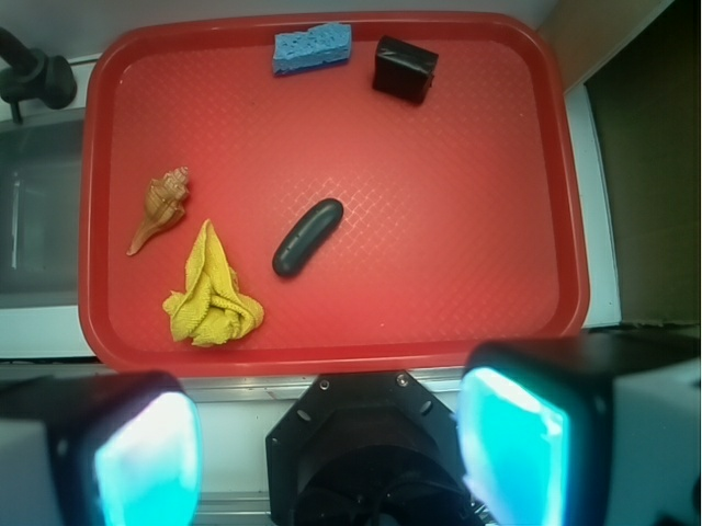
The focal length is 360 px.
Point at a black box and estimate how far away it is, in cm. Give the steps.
Pixel: (405, 69)
Edge pixels: (375, 60), (431, 80)
Size in the image = √((431 - 375)² + (80 - 60)²) = 59 px
Real size ≈ 4.5 cm
Distance = focal length · real size / size in the image = 360 · 4.5 / 59 = 27.5 cm
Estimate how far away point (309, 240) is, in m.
0.278
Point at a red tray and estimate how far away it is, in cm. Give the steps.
Pixel: (484, 219)
Edge pixels: (82, 205), (576, 180)
Size in the image = √((576 - 82)² + (205 - 180)²) = 495 px
Real size ≈ 40.5 cm
Distance = focal length · real size / size in the image = 360 · 40.5 / 495 = 29.5 cm
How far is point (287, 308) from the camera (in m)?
0.287
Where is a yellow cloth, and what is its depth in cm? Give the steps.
Pixel: (210, 290)
Edge pixels: (166, 313), (235, 272)
Size in the image = √((235 - 166)² + (313 - 272)²) = 80 px
Real size ≈ 6.1 cm
Distance = focal length · real size / size in the image = 360 · 6.1 / 80 = 27.4 cm
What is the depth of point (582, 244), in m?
0.282
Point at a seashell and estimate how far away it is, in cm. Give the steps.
Pixel: (161, 209)
Edge pixels: (144, 206), (180, 219)
Size in the image = √((180 - 144)² + (219 - 206)²) = 38 px
Real size ≈ 2.9 cm
Distance = focal length · real size / size in the image = 360 · 2.9 / 38 = 27.5 cm
